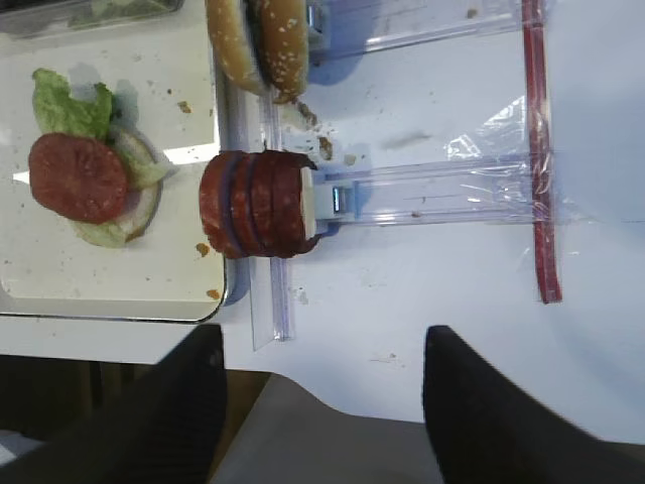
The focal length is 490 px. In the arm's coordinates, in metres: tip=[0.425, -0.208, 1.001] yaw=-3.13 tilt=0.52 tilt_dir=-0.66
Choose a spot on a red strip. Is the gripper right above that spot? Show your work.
Red strip: at (547, 254)
Going straight down, the gripper lands at: (452, 263)
Gap right in the picture ≈ 0.051 m
Gap up in the picture ≈ 0.008 m
Picture right, in the arm's axes = (cos(yaw), sin(yaw)) = (cos(-3.13), sin(-3.13)) = (-1.000, -0.012)
Picture up, in the arm's axes = (-sin(yaw), cos(yaw)) = (0.012, -1.000)
Move = gap right × picture right + gap up × picture up = 0.051 × (-1.000, -0.012) + 0.008 × (0.012, -1.000) = (-0.051, -0.009) m
Target = tip + move = (0.425, -0.208) + (-0.051, -0.009) = (0.374, -0.217) m
Distance to move = √((-0.051)² + (-0.009)²) = 0.052 m
Lined up (within 0.02 m)? 0.052 ≥ 0.02, so no
